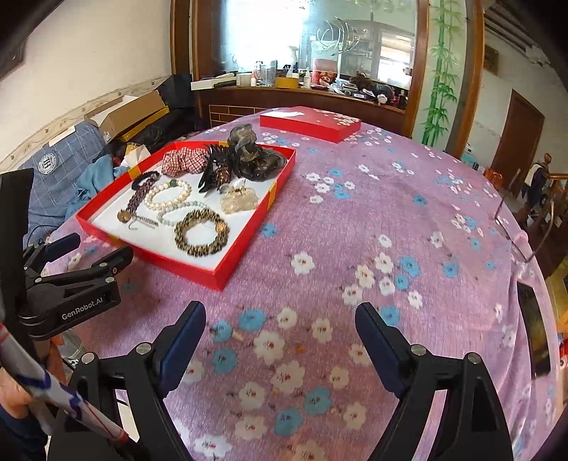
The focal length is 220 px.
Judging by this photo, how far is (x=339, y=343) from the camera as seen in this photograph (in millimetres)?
154

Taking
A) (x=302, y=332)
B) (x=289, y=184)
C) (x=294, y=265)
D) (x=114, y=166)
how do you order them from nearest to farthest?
1. (x=302, y=332)
2. (x=294, y=265)
3. (x=289, y=184)
4. (x=114, y=166)

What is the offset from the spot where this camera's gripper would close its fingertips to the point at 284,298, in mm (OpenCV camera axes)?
(3, 9, 54)

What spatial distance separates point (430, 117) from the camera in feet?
2.32

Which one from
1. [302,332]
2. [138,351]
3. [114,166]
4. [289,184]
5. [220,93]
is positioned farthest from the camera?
[220,93]

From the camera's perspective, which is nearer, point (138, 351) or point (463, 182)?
point (138, 351)

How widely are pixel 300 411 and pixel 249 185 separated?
0.903 feet

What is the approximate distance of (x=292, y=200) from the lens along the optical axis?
0.29 meters

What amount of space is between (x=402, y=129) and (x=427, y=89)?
28.5 cm

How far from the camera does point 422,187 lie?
0.35 meters

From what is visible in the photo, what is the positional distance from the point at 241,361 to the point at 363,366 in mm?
92

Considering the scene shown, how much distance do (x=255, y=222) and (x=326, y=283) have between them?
0.317ft

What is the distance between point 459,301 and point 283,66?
1149mm

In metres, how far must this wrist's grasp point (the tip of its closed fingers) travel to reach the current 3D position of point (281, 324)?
0.05

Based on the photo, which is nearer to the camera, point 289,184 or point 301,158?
point 289,184

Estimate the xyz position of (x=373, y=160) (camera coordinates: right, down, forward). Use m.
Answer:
(0.203, -0.185, 0.422)

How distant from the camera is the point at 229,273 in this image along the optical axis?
0.634 feet

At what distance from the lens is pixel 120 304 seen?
16.0cm

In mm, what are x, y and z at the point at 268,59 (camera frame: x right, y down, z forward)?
(-61, -908, 782)

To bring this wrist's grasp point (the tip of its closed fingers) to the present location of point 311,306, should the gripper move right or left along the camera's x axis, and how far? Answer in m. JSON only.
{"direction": "right", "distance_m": 0.025}

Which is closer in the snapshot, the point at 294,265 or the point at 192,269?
the point at 192,269

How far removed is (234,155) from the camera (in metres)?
0.28

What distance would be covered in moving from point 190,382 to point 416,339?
0.18 m

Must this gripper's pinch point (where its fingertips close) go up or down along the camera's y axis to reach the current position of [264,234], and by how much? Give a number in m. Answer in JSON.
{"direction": "up", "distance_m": 0.048}

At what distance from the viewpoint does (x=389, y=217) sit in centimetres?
27.2

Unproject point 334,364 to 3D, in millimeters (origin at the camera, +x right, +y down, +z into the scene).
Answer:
(40, 89, 141)

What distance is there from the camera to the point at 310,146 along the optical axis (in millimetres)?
445
